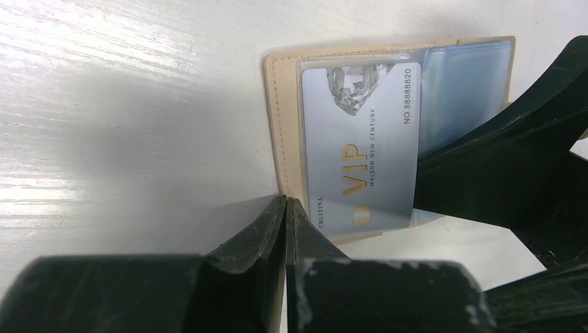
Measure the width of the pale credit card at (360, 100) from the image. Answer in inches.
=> 2.3 in
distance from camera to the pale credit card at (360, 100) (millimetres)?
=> 141 mm
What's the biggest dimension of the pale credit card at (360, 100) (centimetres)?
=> 8.8 cm
